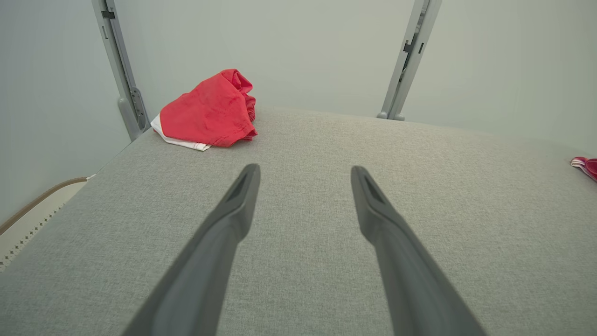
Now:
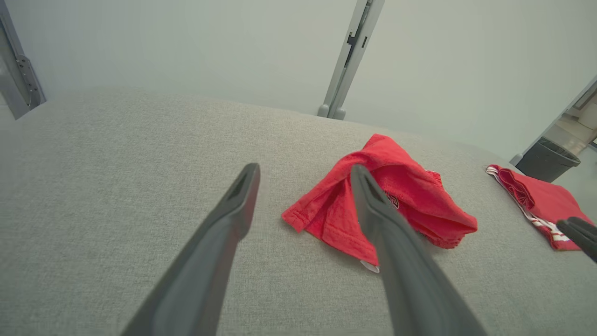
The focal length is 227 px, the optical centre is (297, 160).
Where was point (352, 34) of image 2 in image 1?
[408, 42]
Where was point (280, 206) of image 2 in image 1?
hidden
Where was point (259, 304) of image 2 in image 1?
[357, 258]
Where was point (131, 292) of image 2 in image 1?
[259, 240]
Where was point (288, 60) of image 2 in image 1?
[346, 73]
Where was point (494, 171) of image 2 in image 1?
[580, 164]
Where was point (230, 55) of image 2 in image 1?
[294, 73]
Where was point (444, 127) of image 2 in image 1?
[517, 127]
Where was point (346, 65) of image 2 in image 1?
[403, 71]
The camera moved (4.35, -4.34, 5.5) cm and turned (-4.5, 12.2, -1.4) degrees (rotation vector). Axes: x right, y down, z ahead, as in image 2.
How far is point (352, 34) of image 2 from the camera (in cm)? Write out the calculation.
Match in image 1: (408, 42)
Lens distortion: small
With the camera's turn undone = (408, 42) rotated by (4.5, -12.2, 1.4) degrees = (359, 31)
Disparity in x = 359 - 352 = 7 px, too small to triangulate
Depth by eye: about 74.2 cm
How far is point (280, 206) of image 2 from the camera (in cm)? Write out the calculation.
Match in image 1: hidden, so can't triangulate
Depth by eye: about 27.9 cm
